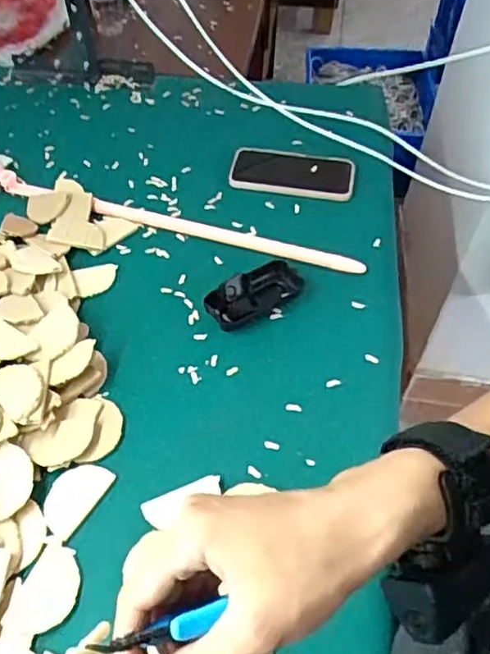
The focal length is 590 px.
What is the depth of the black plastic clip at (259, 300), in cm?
66.1
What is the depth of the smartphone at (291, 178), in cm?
79.4
